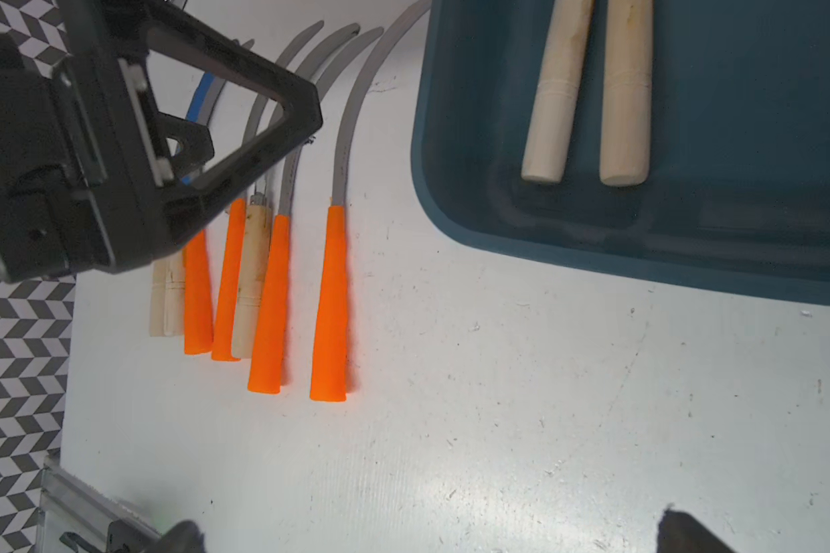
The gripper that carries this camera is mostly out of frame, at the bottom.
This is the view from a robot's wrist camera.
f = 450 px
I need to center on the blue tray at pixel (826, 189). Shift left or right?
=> Right
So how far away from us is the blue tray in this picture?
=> 0.202 meters
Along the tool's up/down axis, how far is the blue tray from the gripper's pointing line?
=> Up: 0.030 meters
